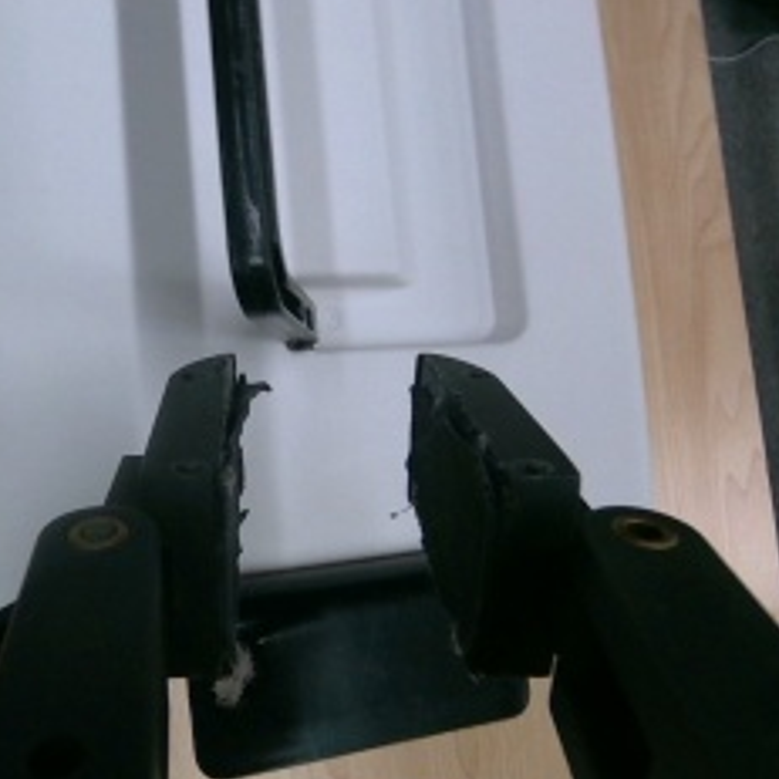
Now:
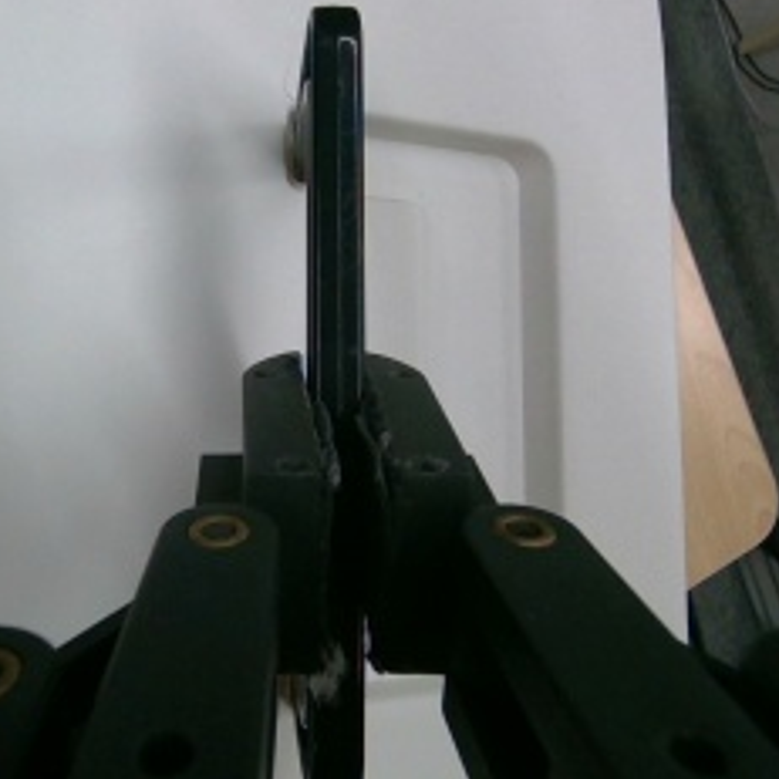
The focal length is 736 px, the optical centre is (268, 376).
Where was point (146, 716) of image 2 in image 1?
on the gripper
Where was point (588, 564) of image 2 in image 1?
on the gripper
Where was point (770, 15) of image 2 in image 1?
out of view
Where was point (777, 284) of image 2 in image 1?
out of view
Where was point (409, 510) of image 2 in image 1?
on the gripper
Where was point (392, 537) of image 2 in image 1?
on the gripper
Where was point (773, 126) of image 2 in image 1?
out of view
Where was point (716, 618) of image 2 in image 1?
out of view
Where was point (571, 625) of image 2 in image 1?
on the gripper
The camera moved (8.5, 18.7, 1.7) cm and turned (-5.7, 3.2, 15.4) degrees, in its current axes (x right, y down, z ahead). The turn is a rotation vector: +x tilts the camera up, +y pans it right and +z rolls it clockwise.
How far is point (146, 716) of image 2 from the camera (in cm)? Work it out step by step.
In image 1: it moves with the camera, so can't triangulate
Estimated depth ~ 5.1 cm
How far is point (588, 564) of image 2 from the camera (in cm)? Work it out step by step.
In image 1: it moves with the camera, so can't triangulate
Estimated depth ~ 6.7 cm
